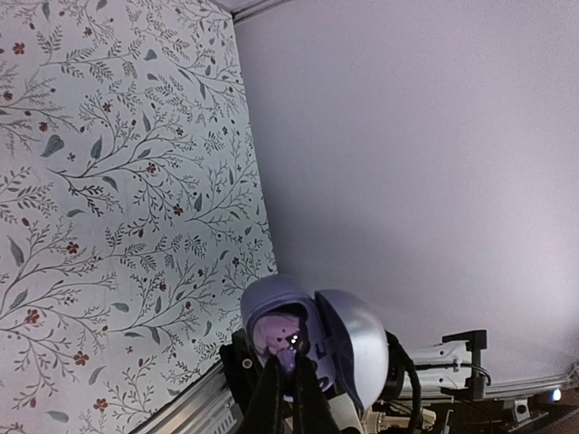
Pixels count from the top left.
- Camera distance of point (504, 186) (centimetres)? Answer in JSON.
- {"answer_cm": 52.2}
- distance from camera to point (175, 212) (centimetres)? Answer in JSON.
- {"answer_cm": 43.4}
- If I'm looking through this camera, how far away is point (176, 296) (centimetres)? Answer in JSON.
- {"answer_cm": 41.2}
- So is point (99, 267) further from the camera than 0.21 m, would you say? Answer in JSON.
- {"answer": true}
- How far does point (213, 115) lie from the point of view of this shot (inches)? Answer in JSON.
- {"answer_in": 21.3}
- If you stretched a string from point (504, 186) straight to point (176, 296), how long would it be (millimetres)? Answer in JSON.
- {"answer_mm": 635}
